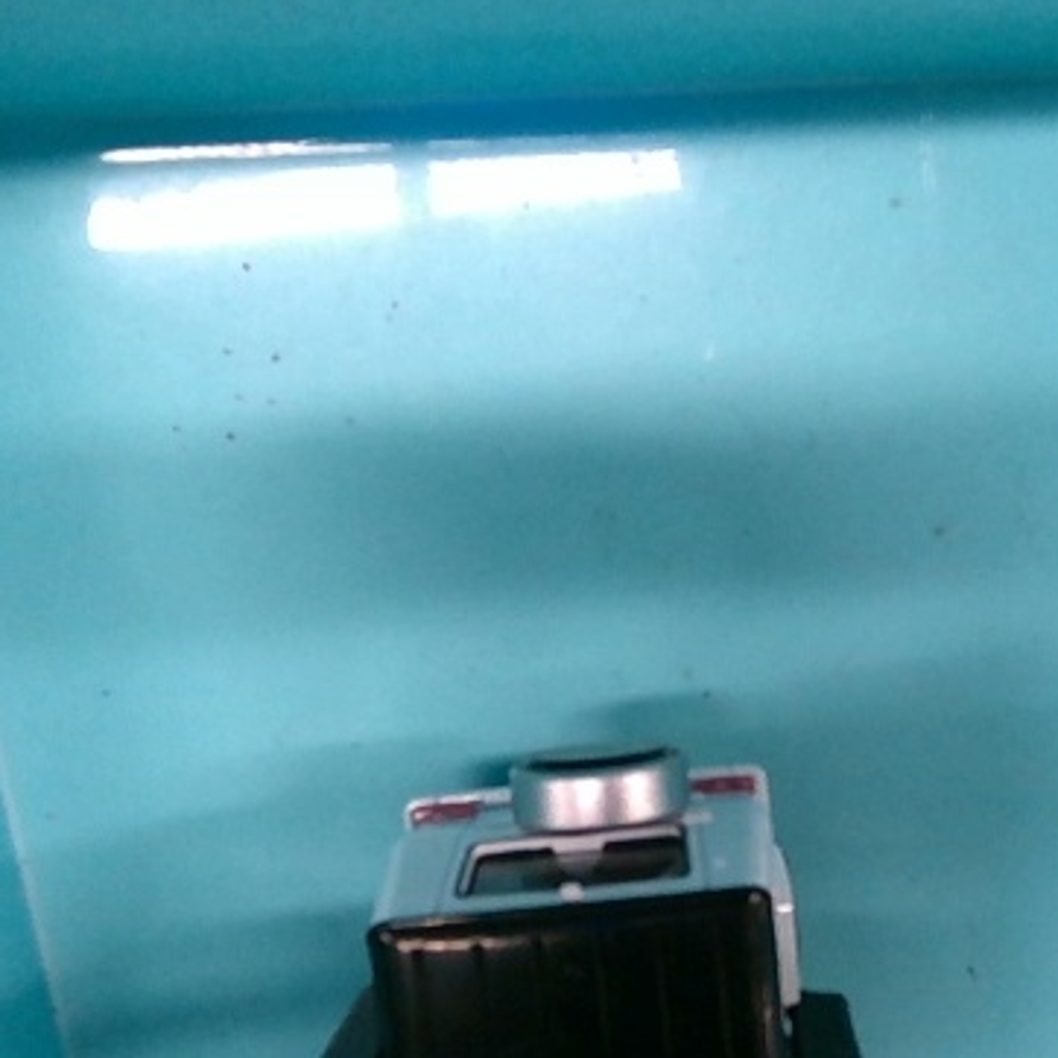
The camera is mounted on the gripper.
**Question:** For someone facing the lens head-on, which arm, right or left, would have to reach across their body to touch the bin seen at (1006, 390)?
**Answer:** Right

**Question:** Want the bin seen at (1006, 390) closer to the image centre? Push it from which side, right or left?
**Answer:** Right

